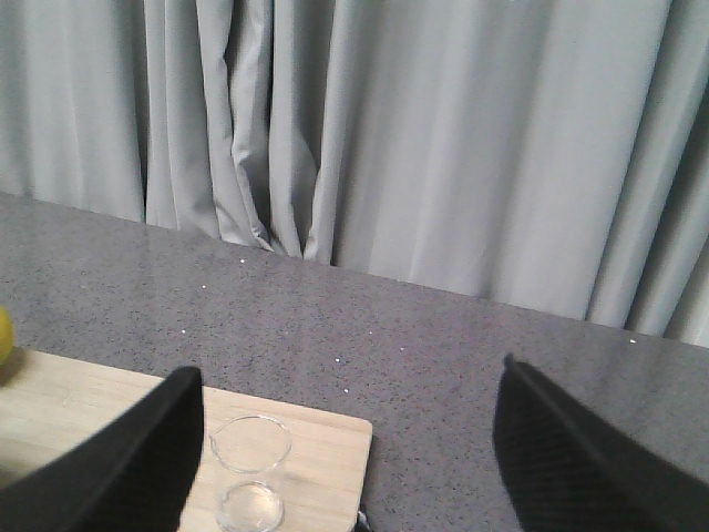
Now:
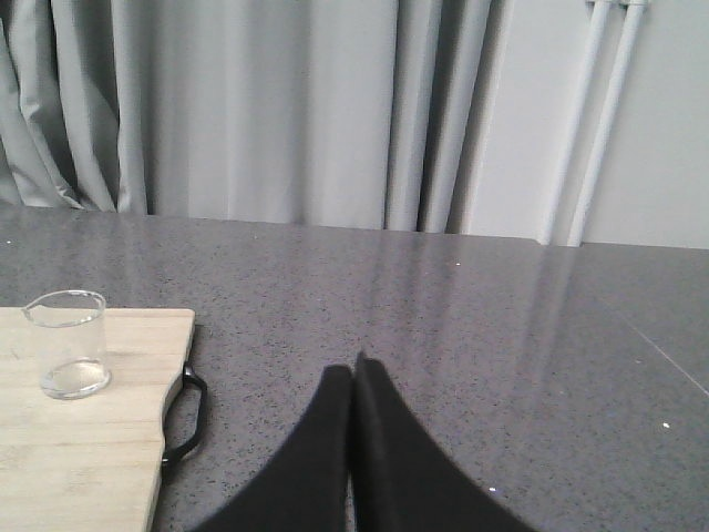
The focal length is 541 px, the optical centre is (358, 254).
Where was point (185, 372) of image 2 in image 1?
[359, 520]
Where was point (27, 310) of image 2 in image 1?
[213, 436]
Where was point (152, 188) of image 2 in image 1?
[338, 239]
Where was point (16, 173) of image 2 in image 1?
[218, 209]
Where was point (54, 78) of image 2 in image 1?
[266, 127]
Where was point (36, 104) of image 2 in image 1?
[246, 151]
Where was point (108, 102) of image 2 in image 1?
[311, 152]
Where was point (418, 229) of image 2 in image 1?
[627, 327]
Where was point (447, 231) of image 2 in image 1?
[666, 334]
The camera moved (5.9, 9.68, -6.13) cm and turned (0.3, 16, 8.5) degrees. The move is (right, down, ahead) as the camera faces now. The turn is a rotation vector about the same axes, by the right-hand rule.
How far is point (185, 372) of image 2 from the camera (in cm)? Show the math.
In image 1: (359, 520)
Lens distortion: small
With the camera's turn undone = (359, 520) rotated by (-0.3, -16, -8.5) degrees = (246, 540)
Parallax in y = 540 - 372 = 168 px
Pixels from centre = 540 - 254 = 286 px
Depth = (focal length * move down - pixels from centre * move ahead) / parallax = (541 * 9.68 - 286 * (-6.13)) / 168 = (5236.88 - (-1753.18)) / 168 = 6990.06 / 168 = 41.6 cm
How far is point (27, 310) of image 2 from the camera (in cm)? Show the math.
In image 1: (213, 436)
Lens distortion: small
With the camera's turn undone = (213, 436) rotated by (-0.3, -16, -8.5) degrees = (67, 495)
Parallax in y = 495 - 310 = 185 px
Pixels from centre = 495 - 254 = 241 px
Depth = (focal length * move down - pixels from centre * move ahead) / parallax = (541 * 9.68 - 241 * (-6.13)) / 185 = (5236.88 - (-1477.33)) / 185 = 6714.21 / 185 = 36.3 cm
